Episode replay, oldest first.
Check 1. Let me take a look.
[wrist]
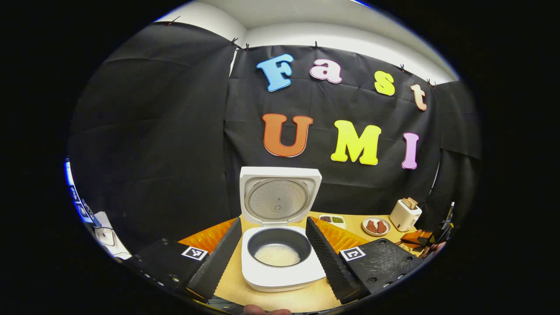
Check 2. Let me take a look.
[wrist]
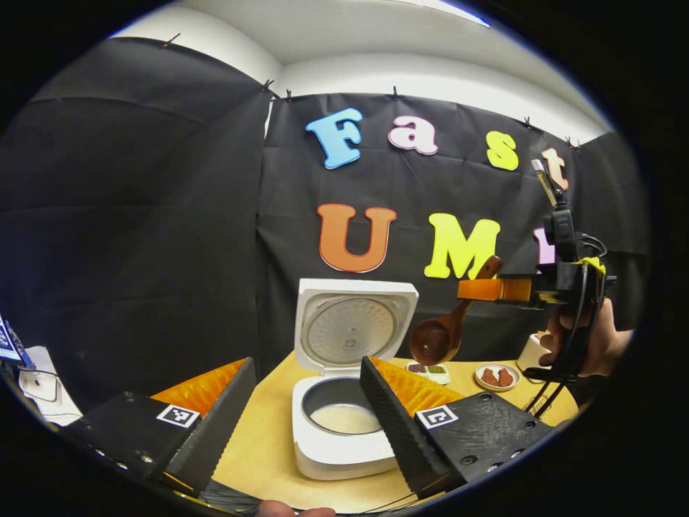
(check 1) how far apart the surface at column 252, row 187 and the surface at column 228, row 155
0.621 m.

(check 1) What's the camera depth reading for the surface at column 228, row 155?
0.903 m.

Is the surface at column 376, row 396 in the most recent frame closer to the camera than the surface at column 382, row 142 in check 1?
Yes.

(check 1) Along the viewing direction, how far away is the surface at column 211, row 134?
0.766 m.

